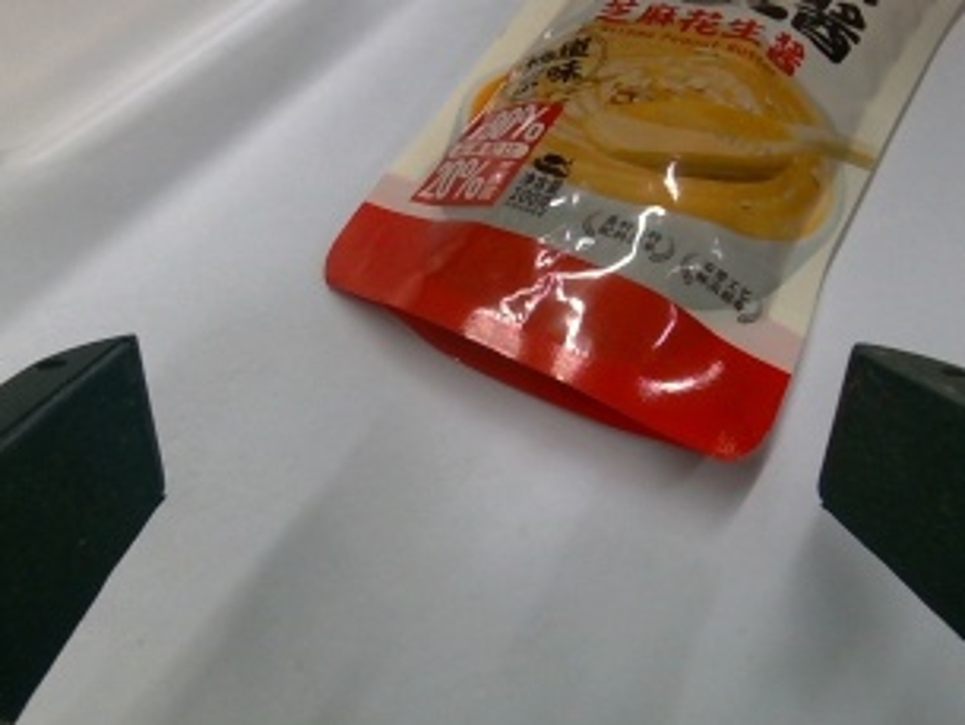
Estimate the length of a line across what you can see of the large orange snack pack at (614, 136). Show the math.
Real size ≈ 8.8 cm
Endpoints: (475, 73), (838, 238)
Apparent size = √((838 − 475)² + (238 − 73)²) = 399 px
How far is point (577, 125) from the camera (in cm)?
13.5
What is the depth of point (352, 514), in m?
0.123
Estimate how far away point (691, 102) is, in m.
0.133
